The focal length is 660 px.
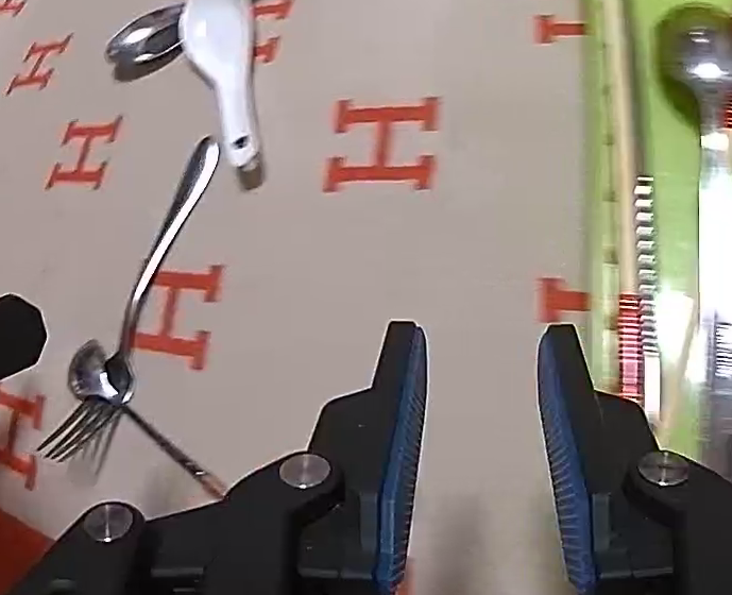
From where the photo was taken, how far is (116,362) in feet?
0.869

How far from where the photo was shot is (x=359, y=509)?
82 millimetres

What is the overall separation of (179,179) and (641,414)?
0.248 metres

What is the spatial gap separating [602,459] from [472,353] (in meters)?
0.134

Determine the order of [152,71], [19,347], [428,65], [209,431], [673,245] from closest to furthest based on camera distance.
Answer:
1. [19,347]
2. [673,245]
3. [209,431]
4. [428,65]
5. [152,71]

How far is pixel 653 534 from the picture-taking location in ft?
0.234

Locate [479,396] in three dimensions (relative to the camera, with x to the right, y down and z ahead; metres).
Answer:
(0.036, 0.033, 0.211)

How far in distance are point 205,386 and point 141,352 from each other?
0.038 m

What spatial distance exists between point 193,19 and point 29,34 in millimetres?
189

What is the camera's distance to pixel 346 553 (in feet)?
0.248

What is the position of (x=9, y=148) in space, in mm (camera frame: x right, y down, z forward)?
(-225, -81, 354)

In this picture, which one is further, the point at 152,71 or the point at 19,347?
the point at 152,71

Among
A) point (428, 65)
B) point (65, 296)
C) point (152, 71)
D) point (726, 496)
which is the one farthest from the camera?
point (152, 71)

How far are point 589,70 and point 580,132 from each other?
3.0 cm

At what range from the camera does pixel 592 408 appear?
0.093 m

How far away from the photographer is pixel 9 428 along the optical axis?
0.277 metres

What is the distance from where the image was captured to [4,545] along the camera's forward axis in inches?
10.07

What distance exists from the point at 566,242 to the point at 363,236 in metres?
0.076

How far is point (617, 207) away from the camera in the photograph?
0.200 m

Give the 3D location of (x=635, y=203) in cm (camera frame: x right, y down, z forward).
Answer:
(9.2, -3.1, 20.8)

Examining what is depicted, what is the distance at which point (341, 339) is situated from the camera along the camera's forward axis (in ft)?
0.771

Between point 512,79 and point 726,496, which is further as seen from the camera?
point 512,79

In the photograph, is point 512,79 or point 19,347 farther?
point 512,79
